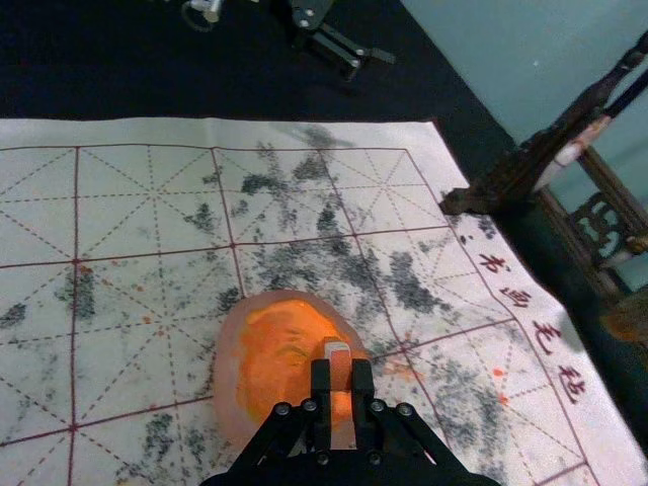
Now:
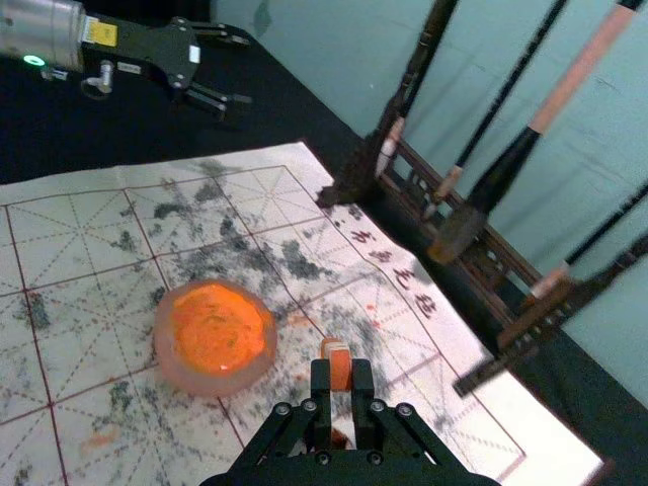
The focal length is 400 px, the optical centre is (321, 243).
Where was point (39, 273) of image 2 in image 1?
[96, 242]
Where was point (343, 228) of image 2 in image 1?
[470, 247]
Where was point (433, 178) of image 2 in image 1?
[638, 217]
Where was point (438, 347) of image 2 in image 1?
[584, 452]
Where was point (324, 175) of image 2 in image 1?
[453, 171]
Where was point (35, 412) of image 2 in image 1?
[53, 435]
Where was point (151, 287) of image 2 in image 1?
[222, 285]
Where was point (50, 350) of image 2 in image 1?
[86, 351]
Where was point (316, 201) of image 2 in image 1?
[439, 204]
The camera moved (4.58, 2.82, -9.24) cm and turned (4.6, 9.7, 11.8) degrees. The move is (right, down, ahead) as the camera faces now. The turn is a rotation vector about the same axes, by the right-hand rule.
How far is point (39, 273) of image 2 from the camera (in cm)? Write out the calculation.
Match in image 1: (96, 242)
Lens distortion: small
Corrected for the turn = (96, 242) rotated by (-4.6, -9.7, -11.8) degrees = (3, 336)
Shift in y = 336 − 273 = 63 px
Pixels from centre = 336 − 243 = 93 px
Depth = (focal length × move down − pixels from centre × move ahead) / shift = (400 × 2.82 − 93 × (-9.24)) / 63 = (1128 − (-859.32)) / 63 = 1987.32 / 63 = 31.5 cm
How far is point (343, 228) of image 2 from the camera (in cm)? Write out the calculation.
Match in image 1: (470, 247)
Lens distortion: small
Corrected for the turn = (470, 247) rotated by (-4.6, -9.7, -11.8) degrees = (398, 256)
Shift in x = 398 − 343 = 55 px
Pixels from centre = 398 − 321 = 77 px
Depth = (focal length × move right − pixels from centre × move ahead) / shift = (400 × 4.58 − 77 × (-9.24)) / 55 = (1832 − (-711.48)) / 55 = 2543.48 / 55 = 46.2 cm
